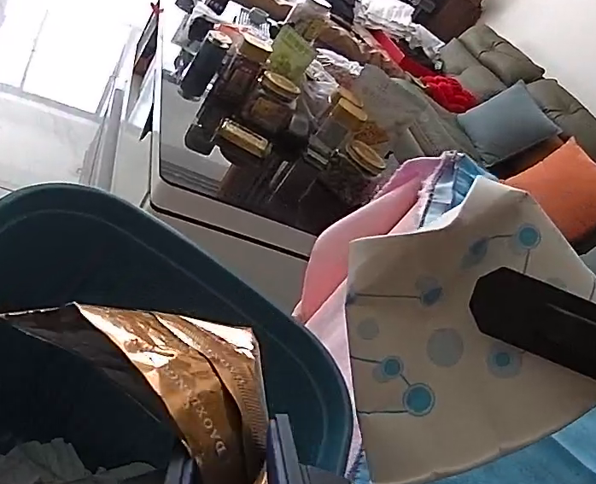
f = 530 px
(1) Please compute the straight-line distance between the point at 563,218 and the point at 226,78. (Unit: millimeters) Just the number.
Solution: 1469
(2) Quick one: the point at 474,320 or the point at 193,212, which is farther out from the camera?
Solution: point at 193,212
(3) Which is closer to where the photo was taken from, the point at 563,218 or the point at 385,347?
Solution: point at 385,347
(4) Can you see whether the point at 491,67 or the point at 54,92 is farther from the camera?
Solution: point at 491,67
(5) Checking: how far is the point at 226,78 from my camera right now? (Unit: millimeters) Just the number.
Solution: 1048
